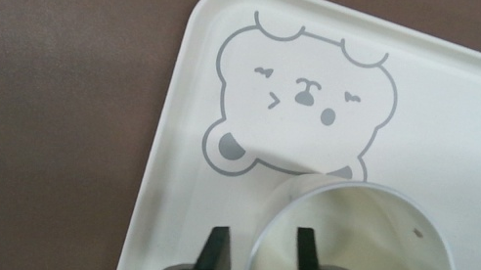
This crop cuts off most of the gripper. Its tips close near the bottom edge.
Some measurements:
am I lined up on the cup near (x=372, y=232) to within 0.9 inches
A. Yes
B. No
B.
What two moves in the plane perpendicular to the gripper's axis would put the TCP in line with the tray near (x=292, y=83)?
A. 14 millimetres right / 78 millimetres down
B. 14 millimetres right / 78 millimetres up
B.
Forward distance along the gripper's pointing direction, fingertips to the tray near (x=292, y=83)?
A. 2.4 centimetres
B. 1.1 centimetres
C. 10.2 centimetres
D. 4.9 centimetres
D.
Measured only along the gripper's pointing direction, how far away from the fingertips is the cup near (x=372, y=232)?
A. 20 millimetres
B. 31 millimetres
B.
